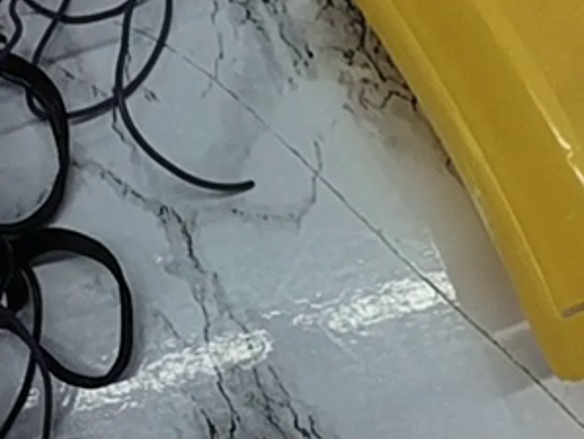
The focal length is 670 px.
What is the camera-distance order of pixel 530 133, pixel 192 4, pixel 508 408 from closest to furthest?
1. pixel 530 133
2. pixel 508 408
3. pixel 192 4

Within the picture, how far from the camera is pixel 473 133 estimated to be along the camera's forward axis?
0.463ft

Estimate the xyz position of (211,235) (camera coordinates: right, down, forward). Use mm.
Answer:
(-20, 4, 171)

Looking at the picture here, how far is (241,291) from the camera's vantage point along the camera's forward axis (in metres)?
0.168

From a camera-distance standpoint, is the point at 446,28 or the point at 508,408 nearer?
the point at 446,28

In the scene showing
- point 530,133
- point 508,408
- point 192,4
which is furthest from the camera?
point 192,4

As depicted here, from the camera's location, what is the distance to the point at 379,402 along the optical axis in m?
0.162

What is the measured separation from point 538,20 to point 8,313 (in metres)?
0.165

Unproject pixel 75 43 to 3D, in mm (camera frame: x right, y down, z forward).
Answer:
(-63, -50, 183)

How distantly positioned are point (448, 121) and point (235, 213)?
0.060 metres

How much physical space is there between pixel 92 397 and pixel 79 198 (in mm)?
52

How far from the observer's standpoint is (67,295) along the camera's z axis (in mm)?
168

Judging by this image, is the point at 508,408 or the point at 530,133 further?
the point at 508,408

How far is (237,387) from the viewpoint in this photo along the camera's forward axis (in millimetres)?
164

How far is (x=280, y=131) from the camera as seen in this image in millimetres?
177

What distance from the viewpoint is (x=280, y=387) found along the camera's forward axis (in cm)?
16.3

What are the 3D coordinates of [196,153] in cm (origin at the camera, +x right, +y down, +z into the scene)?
(-2.5, -1.7, 17.6)

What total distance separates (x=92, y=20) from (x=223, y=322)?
0.094 meters

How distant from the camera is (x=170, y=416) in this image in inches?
6.39

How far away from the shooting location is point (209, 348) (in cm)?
16.6

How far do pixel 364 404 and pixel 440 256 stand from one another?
0.042 m

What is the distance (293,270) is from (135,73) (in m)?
0.070
